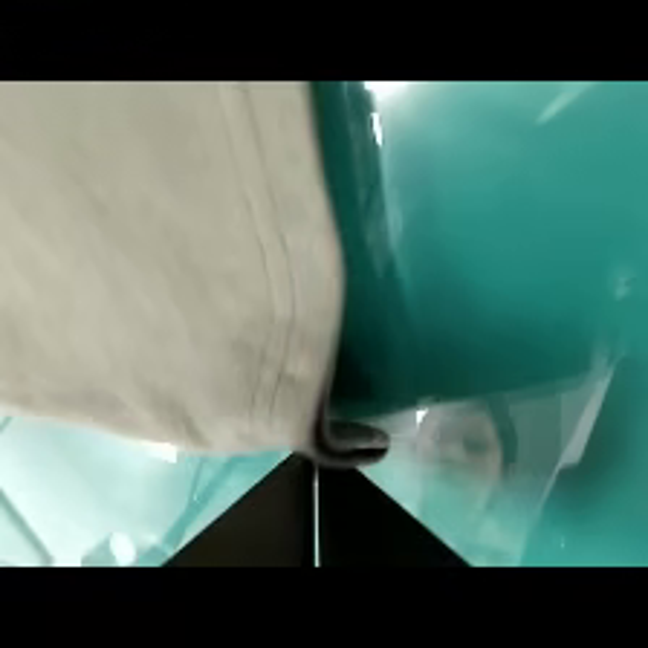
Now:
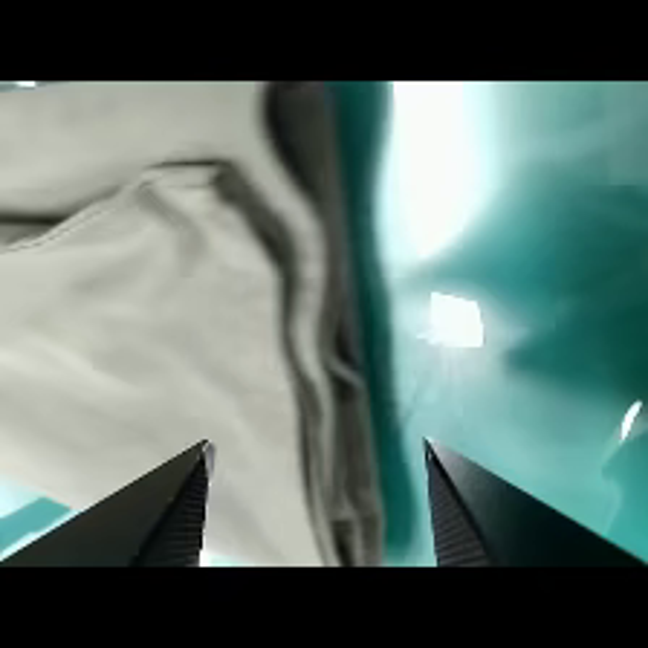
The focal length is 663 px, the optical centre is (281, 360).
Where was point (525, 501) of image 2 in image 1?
on the gripper
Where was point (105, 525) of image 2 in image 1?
on the gripper
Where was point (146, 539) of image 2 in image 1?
on the gripper
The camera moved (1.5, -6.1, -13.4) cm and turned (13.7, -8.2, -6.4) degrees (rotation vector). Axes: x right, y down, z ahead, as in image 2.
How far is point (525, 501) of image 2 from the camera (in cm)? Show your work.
Match in image 1: it moves with the camera, so can't triangulate
Depth by eye ≈ 12.5 cm
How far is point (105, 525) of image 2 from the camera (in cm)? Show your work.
Match in image 1: it moves with the camera, so can't triangulate
Depth by eye ≈ 11.9 cm
